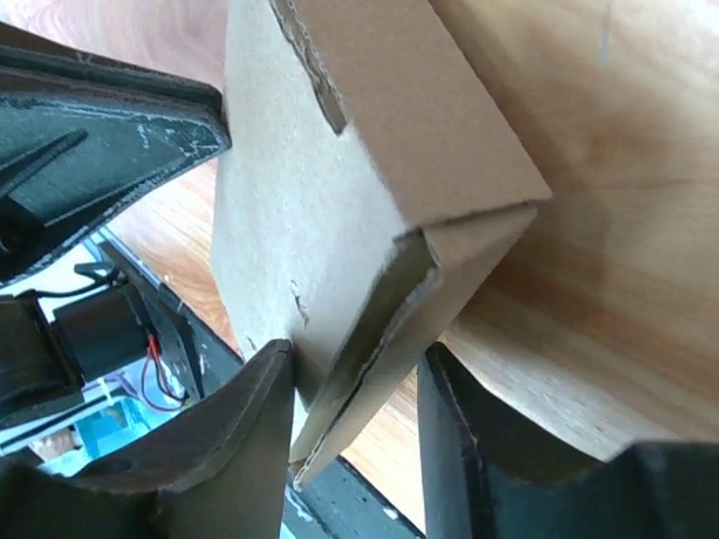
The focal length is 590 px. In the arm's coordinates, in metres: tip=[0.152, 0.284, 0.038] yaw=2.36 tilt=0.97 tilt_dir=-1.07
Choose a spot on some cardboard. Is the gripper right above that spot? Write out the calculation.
Cardboard: pixel (382, 185)
Where the gripper would land: (417, 313)
Error right in the image ≈ 0.031 m, after correcting for the viewing angle (in raw pixels, the point is left of the landing spot)
Error up in the image ≈ 0.063 m
Image right, in the arm's axes = (cos(yaw), sin(yaw)) = (cos(2.36), sin(2.36)) = (-0.710, 0.704)
Image up, in the arm's axes = (-sin(yaw), cos(yaw)) = (-0.704, -0.710)
Move = error right × image right + error up × image up = 0.031 × (-0.710, 0.704) + 0.063 × (-0.704, -0.710) = (-0.066, -0.023) m
Target = tip + move = (0.152, 0.284) + (-0.066, -0.023) = (0.086, 0.261) m
Length of the move = √((-0.066)² + (-0.023)²) = 0.070 m
Lined up (within 0.02 m)? 0.070 ≥ 0.02, so no
